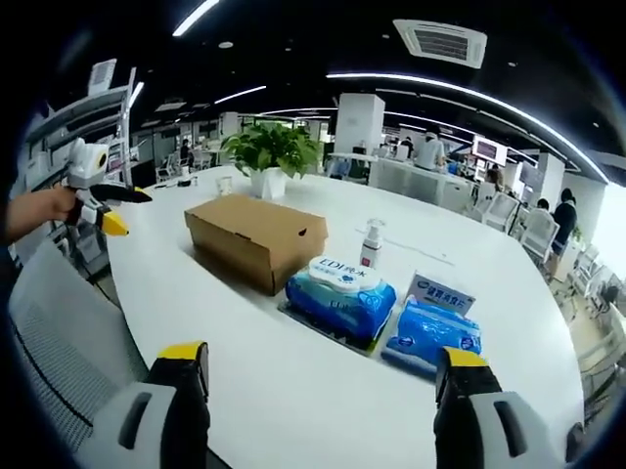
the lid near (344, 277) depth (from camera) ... 275 mm
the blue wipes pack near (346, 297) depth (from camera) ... 257 mm
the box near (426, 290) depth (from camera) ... 303 mm
